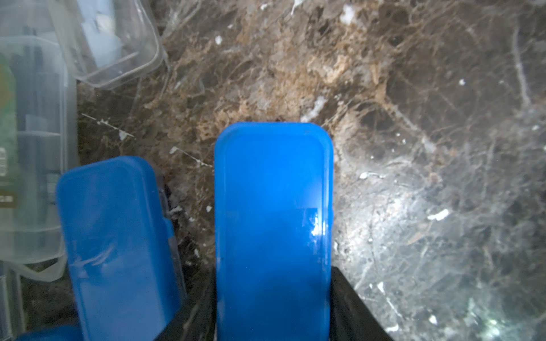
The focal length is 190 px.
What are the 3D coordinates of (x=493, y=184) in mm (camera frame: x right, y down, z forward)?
(108, 6, 92)

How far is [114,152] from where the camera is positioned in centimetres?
11.0

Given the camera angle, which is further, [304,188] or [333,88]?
[333,88]

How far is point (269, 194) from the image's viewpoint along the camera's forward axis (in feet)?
0.247

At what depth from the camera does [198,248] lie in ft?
0.347

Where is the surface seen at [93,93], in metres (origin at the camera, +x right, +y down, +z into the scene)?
(-0.102, -0.042, 0.110)

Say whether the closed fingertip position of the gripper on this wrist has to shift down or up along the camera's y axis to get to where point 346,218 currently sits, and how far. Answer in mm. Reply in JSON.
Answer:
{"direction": "up", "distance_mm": 27}

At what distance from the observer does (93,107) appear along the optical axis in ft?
0.361

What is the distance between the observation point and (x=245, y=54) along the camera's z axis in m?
0.102

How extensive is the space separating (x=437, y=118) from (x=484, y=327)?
9.9 centimetres

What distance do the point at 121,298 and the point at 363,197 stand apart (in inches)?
4.97

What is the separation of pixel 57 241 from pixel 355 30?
0.185m

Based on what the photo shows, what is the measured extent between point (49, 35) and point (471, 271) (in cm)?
24.2

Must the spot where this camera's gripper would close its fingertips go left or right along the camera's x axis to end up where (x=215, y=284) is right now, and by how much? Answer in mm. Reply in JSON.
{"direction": "left", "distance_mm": 25}

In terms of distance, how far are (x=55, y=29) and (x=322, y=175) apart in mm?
153

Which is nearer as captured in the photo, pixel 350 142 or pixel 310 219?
pixel 310 219

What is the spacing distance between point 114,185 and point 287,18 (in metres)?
0.115

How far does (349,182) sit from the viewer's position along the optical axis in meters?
0.098

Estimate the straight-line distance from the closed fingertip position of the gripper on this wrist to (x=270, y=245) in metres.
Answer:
0.029

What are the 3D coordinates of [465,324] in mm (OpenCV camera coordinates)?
(97, 72, 95)

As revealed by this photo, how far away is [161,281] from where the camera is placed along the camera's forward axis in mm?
89

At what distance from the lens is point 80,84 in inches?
4.33

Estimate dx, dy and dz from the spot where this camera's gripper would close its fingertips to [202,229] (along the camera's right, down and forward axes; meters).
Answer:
(-0.038, -0.020, 0.010)

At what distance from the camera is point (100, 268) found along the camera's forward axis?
0.091 m

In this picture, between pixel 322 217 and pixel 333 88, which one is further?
pixel 333 88
